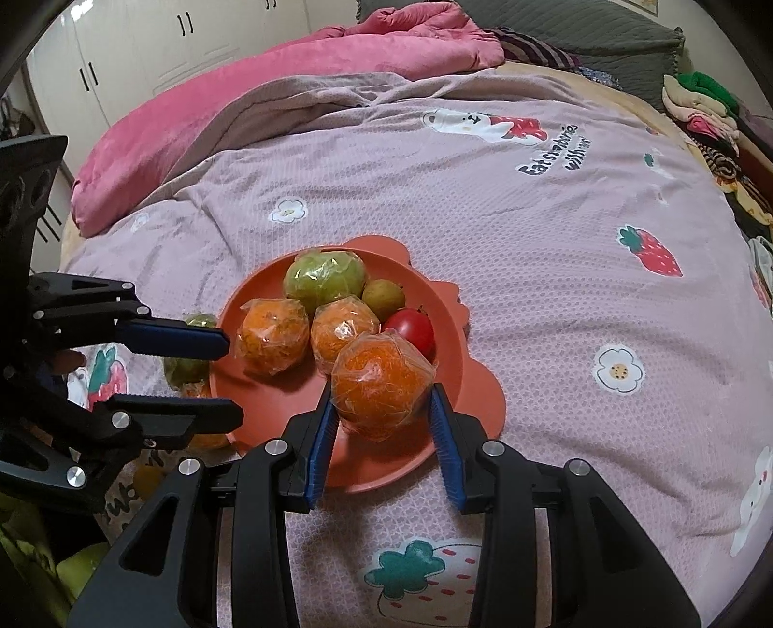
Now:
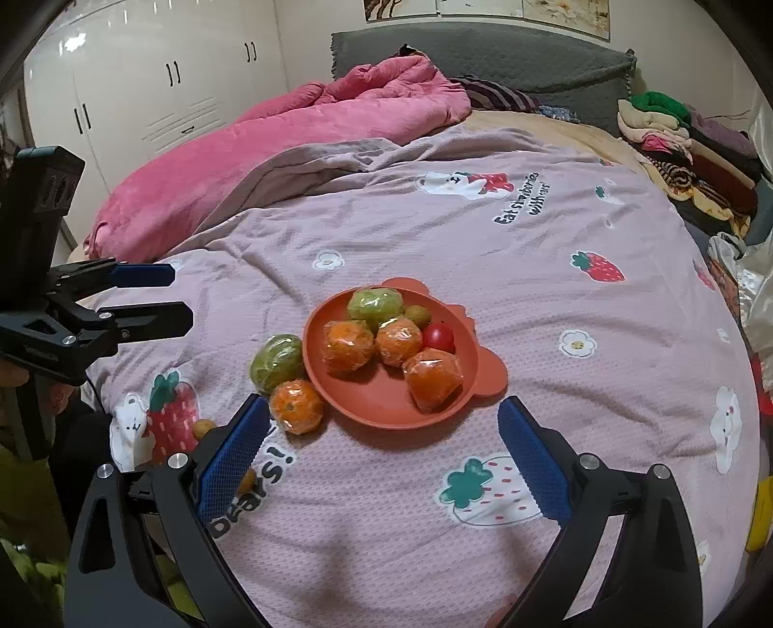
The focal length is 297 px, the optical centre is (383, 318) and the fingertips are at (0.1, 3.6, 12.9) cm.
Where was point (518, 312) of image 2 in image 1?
[539, 305]
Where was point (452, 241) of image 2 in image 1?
[457, 190]
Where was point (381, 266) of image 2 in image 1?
[353, 218]
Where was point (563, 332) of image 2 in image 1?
[602, 346]
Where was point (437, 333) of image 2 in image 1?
[407, 326]
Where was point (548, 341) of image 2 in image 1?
[578, 359]
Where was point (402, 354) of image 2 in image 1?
[337, 361]
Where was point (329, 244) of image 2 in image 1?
[294, 189]
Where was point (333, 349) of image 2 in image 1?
[244, 344]
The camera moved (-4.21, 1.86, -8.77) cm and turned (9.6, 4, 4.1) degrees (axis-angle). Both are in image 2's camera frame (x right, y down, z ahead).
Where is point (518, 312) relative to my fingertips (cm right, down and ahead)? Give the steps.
Match in image 1: (539, 305)
Lens distortion: large, but it mostly cancels out here
With the camera's turn undone = (539, 305) rotated by (-9.6, -4, -4.1) degrees = (514, 344)
Shift in y = 344 - 312 = 32 px
Pixels from centre = 344 - 318 = 26 px
Depth = (focal length * move down - pixels from centre * move ahead) / shift = (297 * 1.86 - 26 * (-8.77)) / 32 = (552.42 - (-228.02)) / 32 = 780.44 / 32 = 24.4 cm
Right of the camera ~ 12.0 cm
Down from the camera ~ -0.5 cm
Offset = (right, down, depth) - fingertips = (12.0, -0.5, 24.4) - (0.1, 3.6, 12.9) = (11.9, -4.1, 11.5) cm
Between the fingers? no
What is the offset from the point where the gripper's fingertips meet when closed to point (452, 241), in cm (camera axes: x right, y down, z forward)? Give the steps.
Match in image 1: (457, 190)
Lens distortion: small
With the camera's turn undone = (457, 190) rotated by (-9.6, -4, -4.1) degrees = (425, 243)
Shift in x = 425 - 452 = -27 px
Pixels from centre = 425 - 383 = 42 px
Depth = (focal length * move right - pixels from centre * move ahead) / shift = (297 * (-4.21) - 42 * (-8.77)) / (-27) = (-1250.37 - (-368.34)) / (-27) = -882.03 / (-27) = 32.7 cm
Right of the camera ~ 7.9 cm
Down from the camera ~ -8.8 cm
Offset = (right, down, depth) - fingertips = (7.9, -8.8, 32.7) - (0.1, 3.6, 12.9) = (7.8, -12.4, 19.8) cm
Between the fingers? no
